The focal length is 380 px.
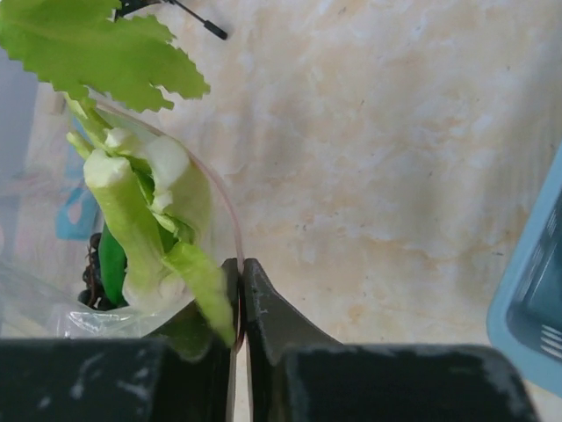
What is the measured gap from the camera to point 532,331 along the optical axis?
0.169 m

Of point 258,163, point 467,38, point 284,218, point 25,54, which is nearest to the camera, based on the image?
point 25,54

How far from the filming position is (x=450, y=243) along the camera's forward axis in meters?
0.243

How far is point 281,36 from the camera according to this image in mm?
336

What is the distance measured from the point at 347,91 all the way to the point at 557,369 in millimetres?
219

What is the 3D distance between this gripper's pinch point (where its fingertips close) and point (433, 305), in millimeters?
150

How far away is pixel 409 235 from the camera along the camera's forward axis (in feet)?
0.841

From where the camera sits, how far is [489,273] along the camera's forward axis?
0.753 ft

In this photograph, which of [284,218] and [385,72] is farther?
[284,218]

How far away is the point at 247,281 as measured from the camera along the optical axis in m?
0.115

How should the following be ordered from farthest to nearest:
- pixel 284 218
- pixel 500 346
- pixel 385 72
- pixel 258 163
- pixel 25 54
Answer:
pixel 258 163 > pixel 284 218 > pixel 385 72 > pixel 500 346 > pixel 25 54

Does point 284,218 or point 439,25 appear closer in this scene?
point 439,25

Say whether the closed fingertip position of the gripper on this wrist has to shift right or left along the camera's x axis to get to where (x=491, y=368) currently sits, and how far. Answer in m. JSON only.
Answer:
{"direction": "right", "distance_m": 0.034}

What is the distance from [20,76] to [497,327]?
762 mm

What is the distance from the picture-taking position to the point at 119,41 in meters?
0.103

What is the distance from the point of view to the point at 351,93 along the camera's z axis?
292 mm

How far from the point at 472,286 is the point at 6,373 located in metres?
0.247

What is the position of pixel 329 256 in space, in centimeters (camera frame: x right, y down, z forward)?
(3.5, 3.4, 28.5)

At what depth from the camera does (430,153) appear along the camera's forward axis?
0.839ft

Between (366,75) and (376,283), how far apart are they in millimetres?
152

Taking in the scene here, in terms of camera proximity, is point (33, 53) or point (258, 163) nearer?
point (33, 53)

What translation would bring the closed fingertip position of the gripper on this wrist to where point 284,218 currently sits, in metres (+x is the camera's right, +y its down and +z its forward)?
(0.017, -0.015, 0.163)

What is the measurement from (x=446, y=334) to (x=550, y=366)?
10.0 centimetres

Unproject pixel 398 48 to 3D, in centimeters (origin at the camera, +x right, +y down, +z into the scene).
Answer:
(8.3, -11.5, 27.6)

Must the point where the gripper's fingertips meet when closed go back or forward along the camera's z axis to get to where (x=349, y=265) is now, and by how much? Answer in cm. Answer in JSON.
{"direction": "forward", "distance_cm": 12.9}

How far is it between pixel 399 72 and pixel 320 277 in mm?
157

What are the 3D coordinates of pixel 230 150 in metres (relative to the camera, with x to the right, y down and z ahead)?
(-0.048, -0.056, 0.352)
